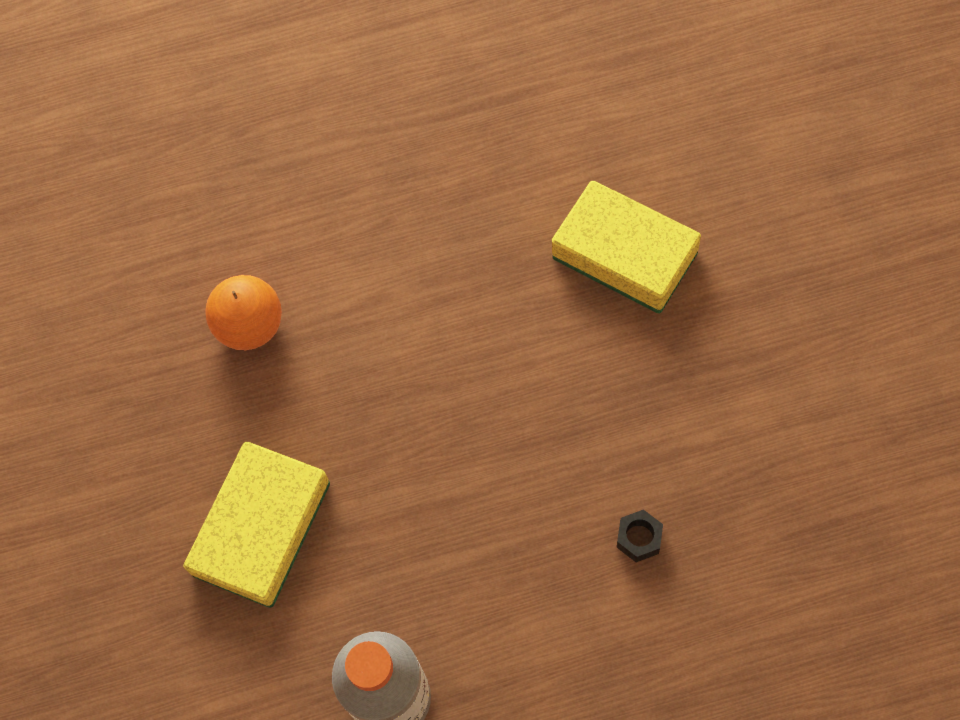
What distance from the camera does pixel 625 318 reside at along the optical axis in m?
1.127

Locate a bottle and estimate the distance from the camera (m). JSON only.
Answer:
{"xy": [380, 679], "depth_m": 0.898}

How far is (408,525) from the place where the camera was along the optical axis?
1069 mm

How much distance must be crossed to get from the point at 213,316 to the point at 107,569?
0.211m

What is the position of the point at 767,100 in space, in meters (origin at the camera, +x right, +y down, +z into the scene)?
(0.248, -0.224, 1.200)

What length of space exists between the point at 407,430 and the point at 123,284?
0.277m

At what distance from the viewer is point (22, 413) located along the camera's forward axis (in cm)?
112.5

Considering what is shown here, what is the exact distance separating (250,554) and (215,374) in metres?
0.166

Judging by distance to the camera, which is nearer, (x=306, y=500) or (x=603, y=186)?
(x=306, y=500)

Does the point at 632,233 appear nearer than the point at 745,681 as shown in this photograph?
No

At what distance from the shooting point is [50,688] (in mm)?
1035

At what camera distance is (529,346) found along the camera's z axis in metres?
1.122

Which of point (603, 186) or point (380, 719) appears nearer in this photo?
point (380, 719)

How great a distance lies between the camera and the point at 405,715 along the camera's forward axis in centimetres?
94.8

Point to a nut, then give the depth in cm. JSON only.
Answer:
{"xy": [639, 521], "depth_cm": 104.8}

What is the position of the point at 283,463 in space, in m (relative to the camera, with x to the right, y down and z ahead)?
(-0.150, 0.079, 1.065)

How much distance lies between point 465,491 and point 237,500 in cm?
17.4

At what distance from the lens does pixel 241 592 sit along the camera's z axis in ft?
3.390

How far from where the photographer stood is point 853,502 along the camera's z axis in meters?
1.056
